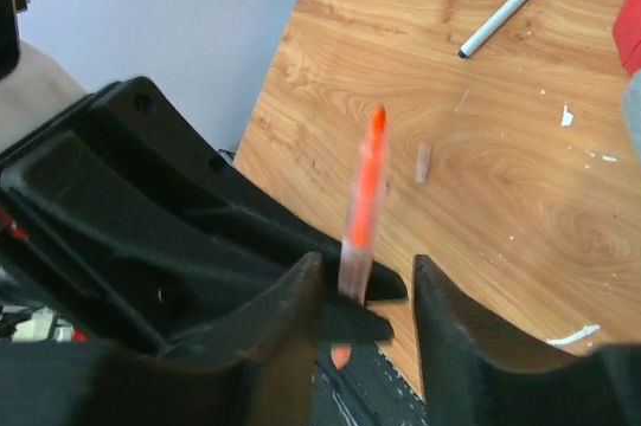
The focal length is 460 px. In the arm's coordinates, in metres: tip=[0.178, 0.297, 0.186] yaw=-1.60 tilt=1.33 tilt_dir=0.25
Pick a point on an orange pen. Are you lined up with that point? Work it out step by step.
Orange pen: pixel (367, 193)
Spot straight below the gripper: (351, 263)
Offset right in the image ≈ 0.018 m
Offset up in the image ≈ 0.018 m
Image right, in the arm's axes = (cos(yaw), sin(yaw)) = (cos(-1.60), sin(-1.60)) = (-0.029, -1.000)
Image up, in the arm's axes = (-sin(yaw), cos(yaw)) = (1.000, -0.029)
Move = offset right × image right + offset up × image up = 0.018 × (-0.029, -1.000) + 0.018 × (1.000, -0.029) = (0.017, -0.019) m
Goal = tip + move = (0.178, 0.297) + (0.017, -0.019) = (0.195, 0.278) m
Length of the move = √(0.017² + (-0.019)²) = 0.025 m
Lined up (within 0.02 m)? 0.025 ≥ 0.02, so no
